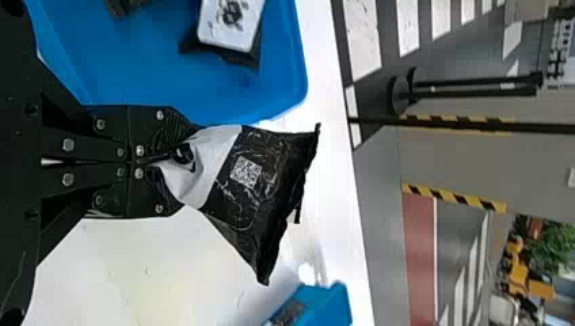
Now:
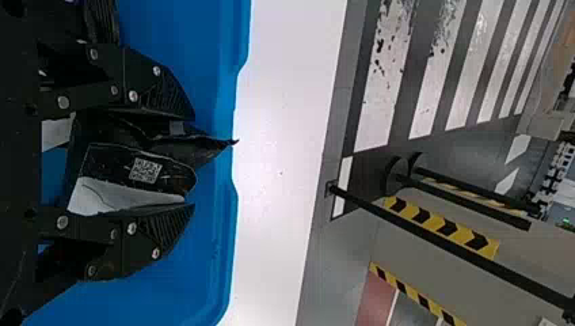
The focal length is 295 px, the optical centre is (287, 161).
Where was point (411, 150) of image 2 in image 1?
[406, 66]
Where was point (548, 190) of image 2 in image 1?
[555, 75]
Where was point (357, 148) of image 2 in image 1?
[355, 76]
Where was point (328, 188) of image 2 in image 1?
hidden
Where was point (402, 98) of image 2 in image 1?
[381, 17]
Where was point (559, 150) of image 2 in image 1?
[555, 30]
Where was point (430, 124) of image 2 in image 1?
[416, 36]
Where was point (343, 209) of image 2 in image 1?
[361, 138]
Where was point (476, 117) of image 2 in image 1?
[460, 18]
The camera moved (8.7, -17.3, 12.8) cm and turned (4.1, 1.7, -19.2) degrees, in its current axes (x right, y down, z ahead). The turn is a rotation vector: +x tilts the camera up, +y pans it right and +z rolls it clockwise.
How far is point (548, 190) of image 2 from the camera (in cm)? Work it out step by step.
In image 1: (555, 75)
Lens distortion: small
Without the rotation = (555, 75) rotated by (-4.1, -1.7, 19.2) degrees = (547, 187)
Parallax in y = 187 − 190 = -3 px, too small to triangulate
Estimated depth ≈ 865.9 cm
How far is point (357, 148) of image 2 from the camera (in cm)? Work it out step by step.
In image 1: (355, 76)
Lens distortion: small
Without the rotation = (355, 76) rotated by (-4.1, -1.7, 19.2) degrees = (365, 123)
Parallax in y = 123 − 148 = -25 px
Pixels from centre = 123 − 161 = -38 px
Depth = (focal length × move down − pixels from centre × move ahead) / parallax = (295 × (-17.3) − (-38) × 12.8) / (-25) = (-5103.5 − (-486.4)) / (-25) = -4617.1 / (-25) = 184.7 cm
